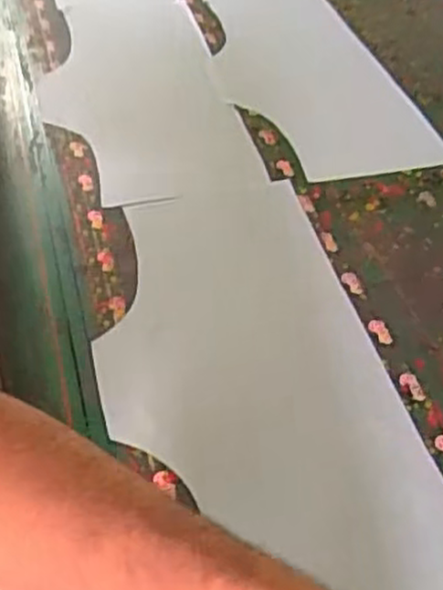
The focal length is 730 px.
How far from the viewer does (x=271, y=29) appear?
1314mm

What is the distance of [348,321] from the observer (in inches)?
28.26

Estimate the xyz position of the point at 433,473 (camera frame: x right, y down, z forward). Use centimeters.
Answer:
(18.5, 15.6, 61.9)

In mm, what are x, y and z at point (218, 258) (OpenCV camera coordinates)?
(-2, -40, 824)

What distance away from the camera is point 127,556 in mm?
326

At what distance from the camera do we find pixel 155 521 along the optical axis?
0.334 meters

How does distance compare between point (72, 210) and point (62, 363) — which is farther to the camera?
point (72, 210)

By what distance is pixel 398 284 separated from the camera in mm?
821

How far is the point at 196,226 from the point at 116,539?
58.6cm

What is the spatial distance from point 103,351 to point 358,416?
0.264 meters

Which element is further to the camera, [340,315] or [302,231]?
[302,231]

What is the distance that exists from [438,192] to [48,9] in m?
0.822

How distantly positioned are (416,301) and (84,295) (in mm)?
362

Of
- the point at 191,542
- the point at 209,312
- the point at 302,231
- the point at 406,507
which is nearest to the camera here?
the point at 191,542

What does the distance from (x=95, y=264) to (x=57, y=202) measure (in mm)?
138

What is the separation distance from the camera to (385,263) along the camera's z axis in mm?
850

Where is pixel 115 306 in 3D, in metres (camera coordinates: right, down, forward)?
(-0.112, 0.013, 0.791)

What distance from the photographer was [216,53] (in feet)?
4.110

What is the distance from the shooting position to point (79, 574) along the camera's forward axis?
1.113 ft

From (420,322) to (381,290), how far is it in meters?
0.066

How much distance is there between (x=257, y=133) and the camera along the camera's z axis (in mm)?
1033

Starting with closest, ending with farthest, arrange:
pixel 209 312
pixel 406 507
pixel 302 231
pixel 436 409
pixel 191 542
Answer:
1. pixel 191 542
2. pixel 406 507
3. pixel 436 409
4. pixel 209 312
5. pixel 302 231

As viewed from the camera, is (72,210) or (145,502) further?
(72,210)
